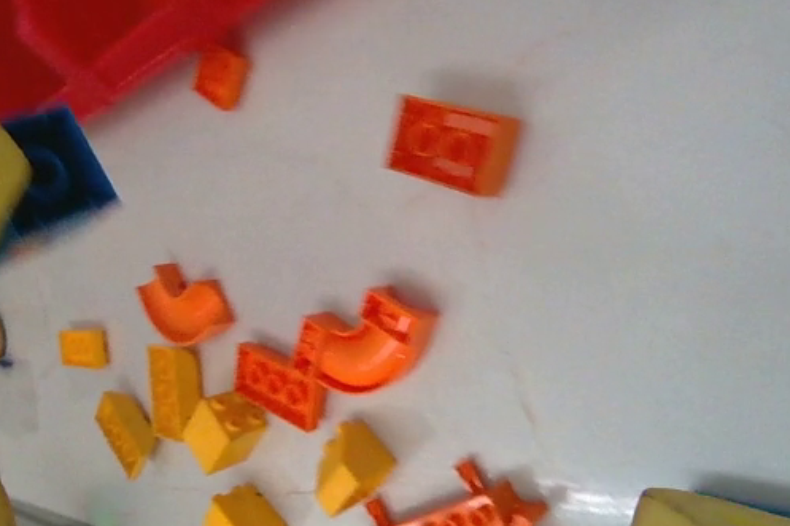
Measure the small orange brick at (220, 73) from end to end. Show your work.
Real size ≈ 3.2 cm
Endpoints: (211, 103), (229, 50)
Apparent size = sqrt((229 - 211)^2 + (103 - 50)^2) = 56 px
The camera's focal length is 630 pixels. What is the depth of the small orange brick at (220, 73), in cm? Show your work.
Distance = focal length * real size / apparent size = 630 * 3.2 / 56 = 36.0 cm
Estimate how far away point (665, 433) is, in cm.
22.6
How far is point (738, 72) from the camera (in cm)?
19.9
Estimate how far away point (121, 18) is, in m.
0.411
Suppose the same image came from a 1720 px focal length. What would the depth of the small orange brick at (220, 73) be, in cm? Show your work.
Distance = focal length * real size / apparent size = 1720 * 3.2 / 56 = 98.3 cm
